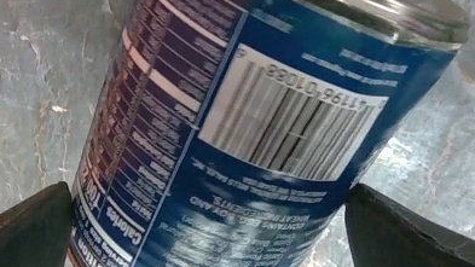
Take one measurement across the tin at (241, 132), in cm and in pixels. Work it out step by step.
True size ~ 6.8 cm
Opposite edges: (113, 68), (350, 187)
Apparent size = sqrt((350 - 113)**2 + (187 - 68)**2) = 265 px
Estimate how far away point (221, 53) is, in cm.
9.8
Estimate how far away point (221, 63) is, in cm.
9.9
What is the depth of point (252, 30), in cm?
9.4
